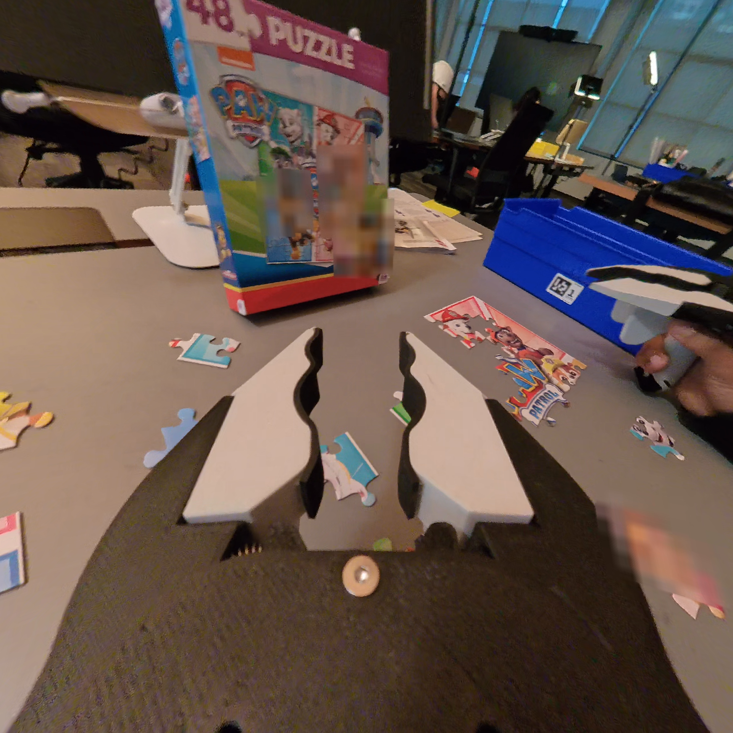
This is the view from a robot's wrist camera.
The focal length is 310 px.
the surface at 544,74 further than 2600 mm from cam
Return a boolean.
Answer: true
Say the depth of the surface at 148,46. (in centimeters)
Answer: 22.4 cm
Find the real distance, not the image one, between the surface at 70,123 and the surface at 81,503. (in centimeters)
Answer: 199.9 cm
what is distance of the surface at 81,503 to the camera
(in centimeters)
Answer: 15.8 cm
